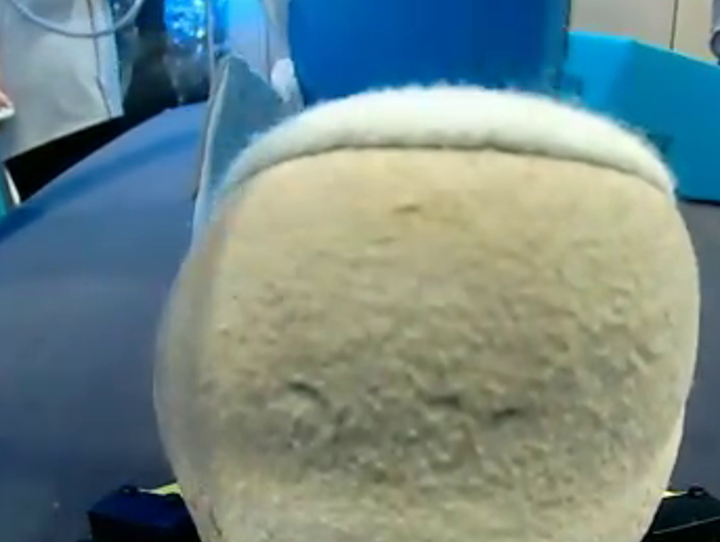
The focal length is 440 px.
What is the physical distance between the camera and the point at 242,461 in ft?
0.160

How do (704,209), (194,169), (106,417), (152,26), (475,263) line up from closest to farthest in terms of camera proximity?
(475,263)
(106,417)
(704,209)
(194,169)
(152,26)

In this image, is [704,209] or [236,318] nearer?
[236,318]

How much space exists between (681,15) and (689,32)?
0.104m

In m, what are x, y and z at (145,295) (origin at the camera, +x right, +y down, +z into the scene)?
(-0.124, 0.012, 0.233)

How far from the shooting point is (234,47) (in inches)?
75.01

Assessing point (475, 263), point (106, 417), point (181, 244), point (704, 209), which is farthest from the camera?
point (704, 209)

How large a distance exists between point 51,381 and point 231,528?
0.607ft

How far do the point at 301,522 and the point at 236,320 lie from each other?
25 mm

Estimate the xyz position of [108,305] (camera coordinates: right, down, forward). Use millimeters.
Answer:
(-147, 17, 227)

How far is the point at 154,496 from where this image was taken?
0.072 metres

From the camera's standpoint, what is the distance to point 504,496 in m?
0.044

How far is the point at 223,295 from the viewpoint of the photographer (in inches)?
1.89

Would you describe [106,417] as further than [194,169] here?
No

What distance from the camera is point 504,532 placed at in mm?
44

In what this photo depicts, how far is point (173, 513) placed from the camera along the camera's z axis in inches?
2.63

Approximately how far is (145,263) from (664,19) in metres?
2.586

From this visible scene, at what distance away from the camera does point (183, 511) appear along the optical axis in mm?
69

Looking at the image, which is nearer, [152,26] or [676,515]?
[676,515]

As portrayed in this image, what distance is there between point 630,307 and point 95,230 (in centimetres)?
38.3

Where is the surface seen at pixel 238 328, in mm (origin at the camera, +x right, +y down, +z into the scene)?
(-14, 6, 47)

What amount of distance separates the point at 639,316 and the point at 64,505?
17.9cm

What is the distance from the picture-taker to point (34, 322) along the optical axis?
0.713 ft
